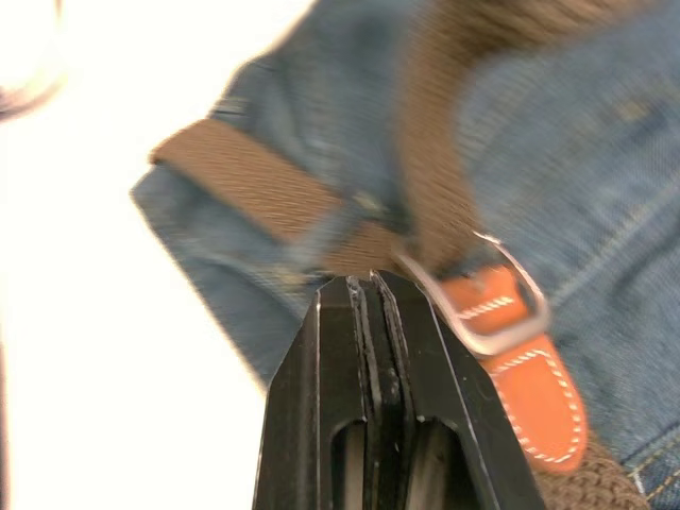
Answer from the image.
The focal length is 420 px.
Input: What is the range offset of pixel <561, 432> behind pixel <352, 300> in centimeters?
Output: Around 2.3 centimetres
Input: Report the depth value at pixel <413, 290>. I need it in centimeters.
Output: Around 7.6 centimetres
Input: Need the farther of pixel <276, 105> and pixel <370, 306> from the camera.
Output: Pixel <276, 105>
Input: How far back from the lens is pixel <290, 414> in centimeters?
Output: Around 5.8 centimetres
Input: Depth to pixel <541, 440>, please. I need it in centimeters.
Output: Around 9.5 centimetres
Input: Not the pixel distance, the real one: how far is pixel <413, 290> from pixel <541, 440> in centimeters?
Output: Around 5.3 centimetres
